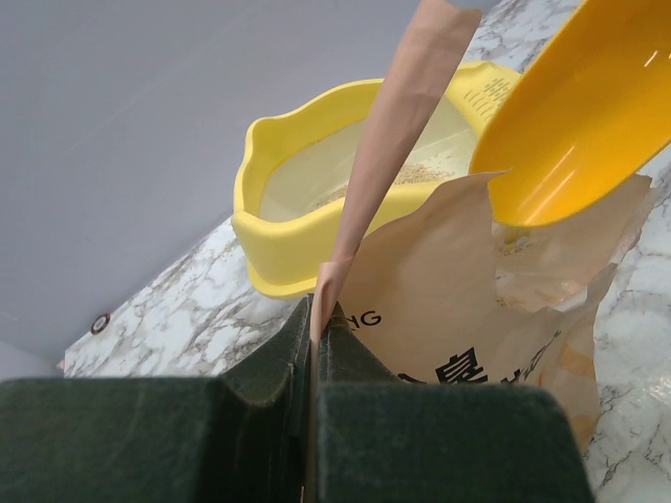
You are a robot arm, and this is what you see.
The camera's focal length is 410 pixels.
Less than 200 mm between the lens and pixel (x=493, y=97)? No
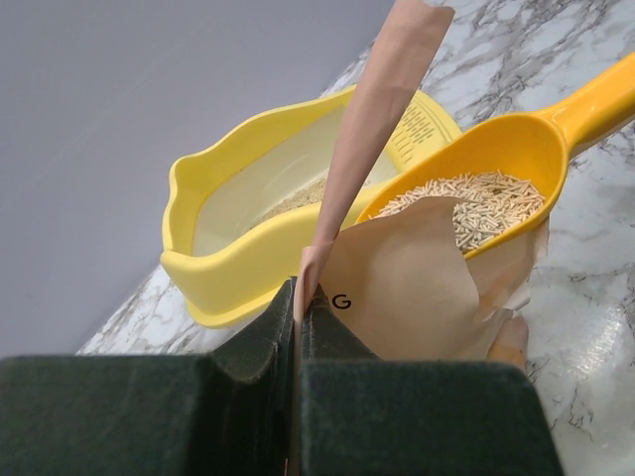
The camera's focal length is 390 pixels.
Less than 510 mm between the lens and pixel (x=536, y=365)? Yes
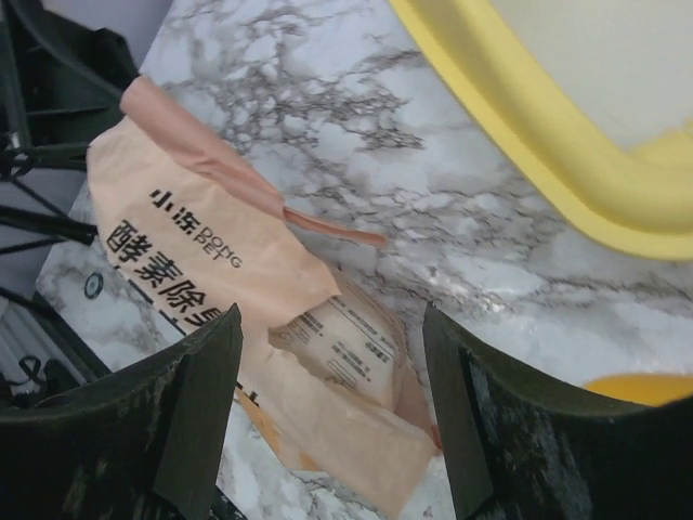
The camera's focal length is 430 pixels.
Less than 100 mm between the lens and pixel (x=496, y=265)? No
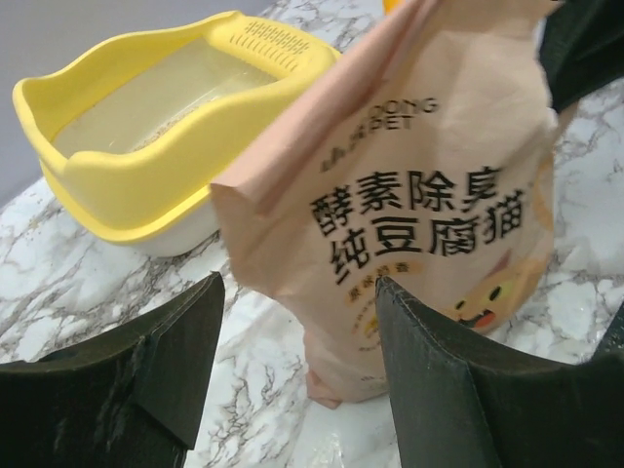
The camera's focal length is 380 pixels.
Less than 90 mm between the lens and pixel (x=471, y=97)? No
